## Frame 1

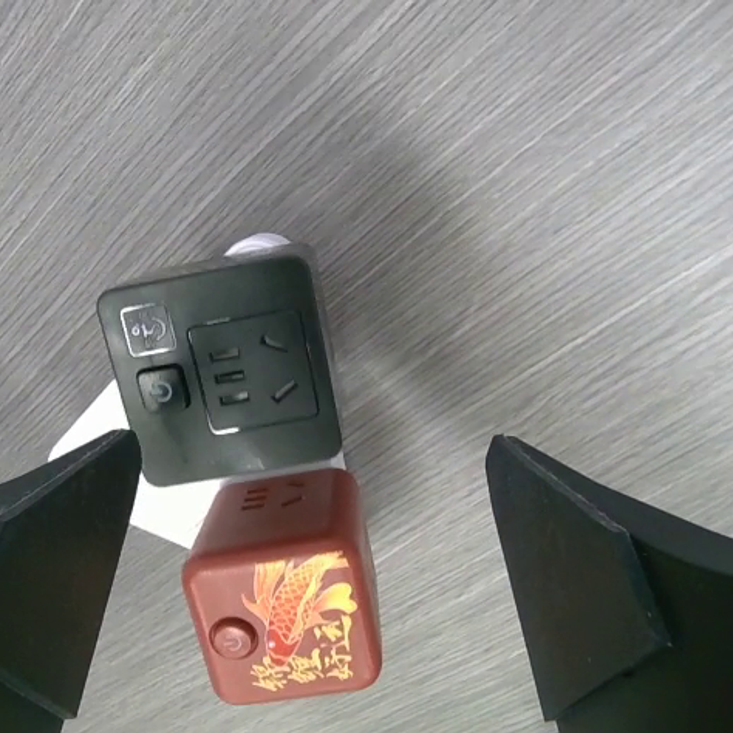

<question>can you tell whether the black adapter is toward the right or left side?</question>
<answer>left</answer>
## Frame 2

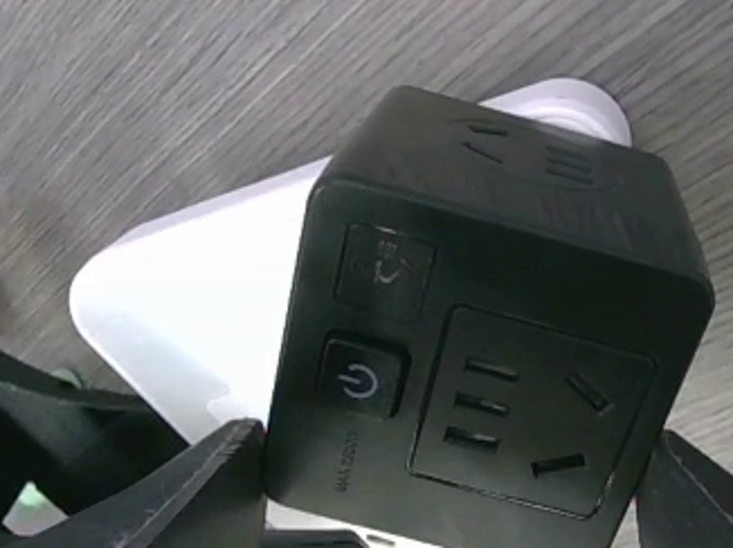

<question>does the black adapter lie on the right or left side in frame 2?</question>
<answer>right</answer>
